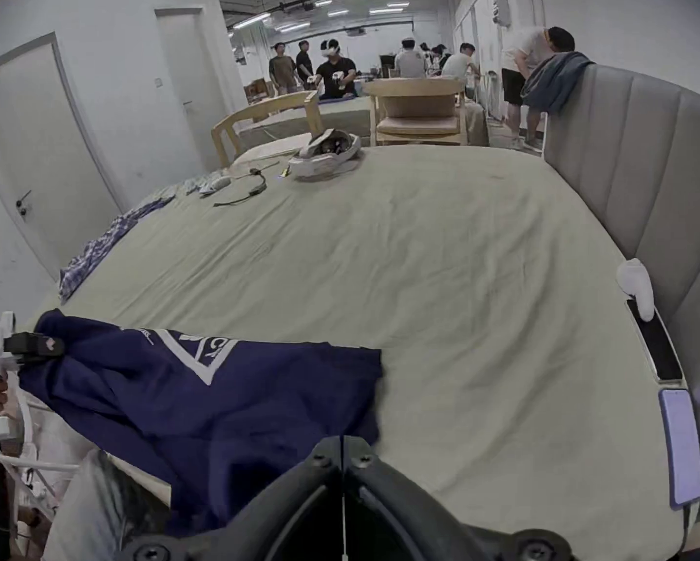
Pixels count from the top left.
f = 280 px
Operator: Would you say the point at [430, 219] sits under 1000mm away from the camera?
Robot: yes
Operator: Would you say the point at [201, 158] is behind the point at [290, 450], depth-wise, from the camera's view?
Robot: yes
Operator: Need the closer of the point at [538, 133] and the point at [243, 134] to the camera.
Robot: the point at [243, 134]
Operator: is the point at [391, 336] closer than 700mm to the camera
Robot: yes
